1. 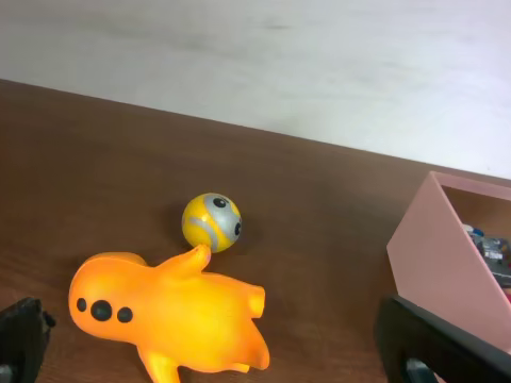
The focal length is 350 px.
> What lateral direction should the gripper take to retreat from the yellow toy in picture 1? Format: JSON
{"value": "right"}
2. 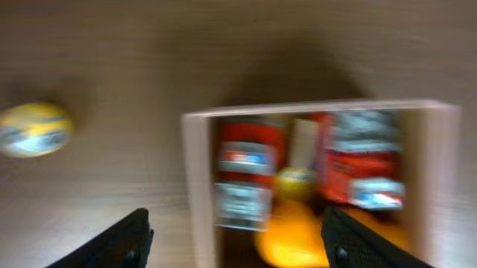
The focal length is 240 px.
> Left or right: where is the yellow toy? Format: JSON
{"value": "left"}
